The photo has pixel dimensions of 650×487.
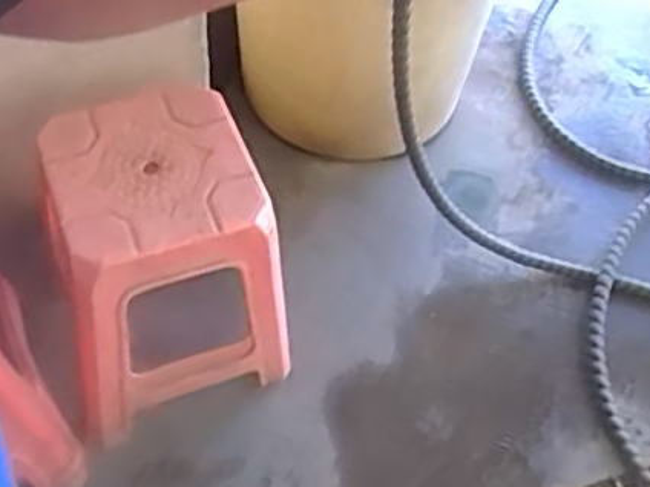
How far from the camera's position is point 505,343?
1654 millimetres

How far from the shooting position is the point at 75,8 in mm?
405

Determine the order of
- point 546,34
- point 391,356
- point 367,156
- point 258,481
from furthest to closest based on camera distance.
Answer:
point 546,34, point 367,156, point 391,356, point 258,481

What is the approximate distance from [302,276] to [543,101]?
73.2 cm

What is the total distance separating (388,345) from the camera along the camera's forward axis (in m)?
1.639

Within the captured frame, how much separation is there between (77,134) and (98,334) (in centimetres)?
28.8

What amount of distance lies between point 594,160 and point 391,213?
0.472 m

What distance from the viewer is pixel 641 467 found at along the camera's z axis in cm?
150.7

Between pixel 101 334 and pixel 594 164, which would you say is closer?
pixel 101 334

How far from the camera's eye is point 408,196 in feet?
5.989

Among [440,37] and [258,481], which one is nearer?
[258,481]

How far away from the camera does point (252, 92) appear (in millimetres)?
1863

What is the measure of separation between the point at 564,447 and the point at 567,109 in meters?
0.896

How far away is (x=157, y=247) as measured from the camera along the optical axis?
3.823 feet

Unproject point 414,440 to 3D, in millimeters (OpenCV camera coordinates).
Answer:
(153, 336, 1527)

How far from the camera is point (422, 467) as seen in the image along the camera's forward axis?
1.495m

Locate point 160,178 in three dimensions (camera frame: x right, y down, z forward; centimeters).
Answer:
(-22.7, -9.0, 121.7)

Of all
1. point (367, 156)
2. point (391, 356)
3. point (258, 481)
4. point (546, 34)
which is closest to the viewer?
point (258, 481)

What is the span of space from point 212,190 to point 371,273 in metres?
0.593

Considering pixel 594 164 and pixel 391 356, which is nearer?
pixel 391 356

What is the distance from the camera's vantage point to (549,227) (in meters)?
1.846

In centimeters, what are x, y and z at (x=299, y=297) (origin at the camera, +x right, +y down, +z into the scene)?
(-4.8, 10.3, 168.6)

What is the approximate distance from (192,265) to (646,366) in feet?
2.938
